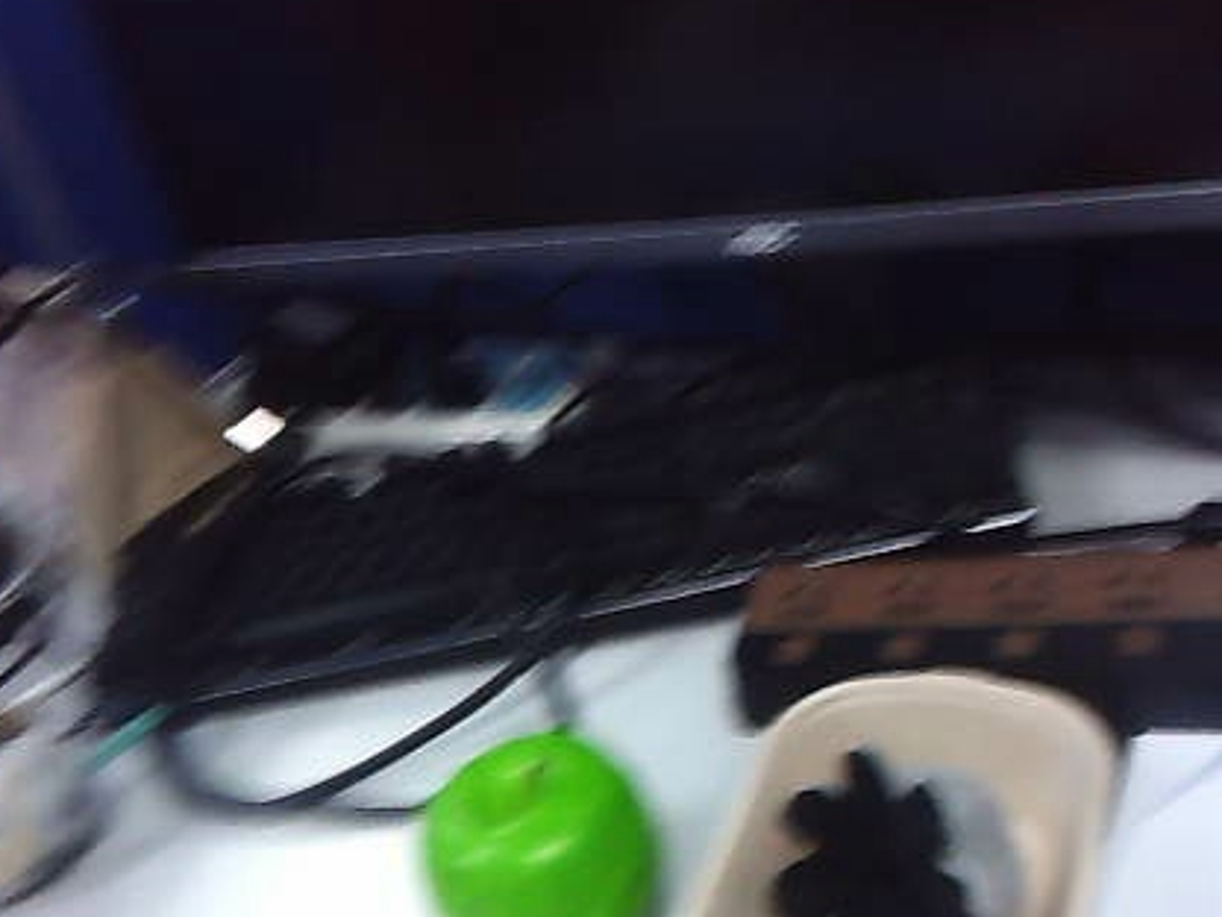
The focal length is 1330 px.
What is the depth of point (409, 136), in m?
0.593
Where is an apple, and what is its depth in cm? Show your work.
Pixel: (539, 842)
Edge pixels: (442, 913), (642, 813)
Span in the image = √((642 - 442)² + (913 - 813)²) = 224 px
Real span ≈ 7.0 cm
Distance = focal length · real span / span in the image = 1330 · 7.0 / 224 = 41.6 cm
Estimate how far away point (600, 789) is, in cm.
42.5
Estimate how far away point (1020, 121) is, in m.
0.509
